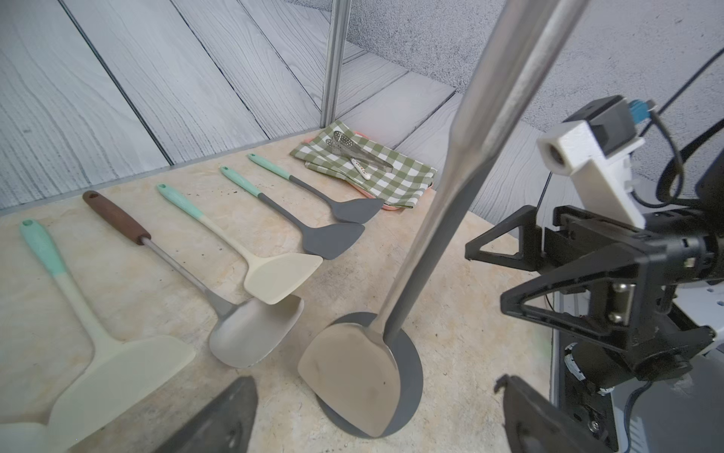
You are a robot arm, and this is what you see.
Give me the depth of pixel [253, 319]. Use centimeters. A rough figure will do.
29 cm
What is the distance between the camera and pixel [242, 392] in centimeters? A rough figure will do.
8 cm
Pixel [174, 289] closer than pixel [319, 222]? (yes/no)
yes
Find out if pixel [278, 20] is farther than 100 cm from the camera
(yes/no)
no
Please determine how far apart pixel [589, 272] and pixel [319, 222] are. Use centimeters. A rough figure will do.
38 cm
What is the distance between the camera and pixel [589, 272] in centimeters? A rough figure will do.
16 cm
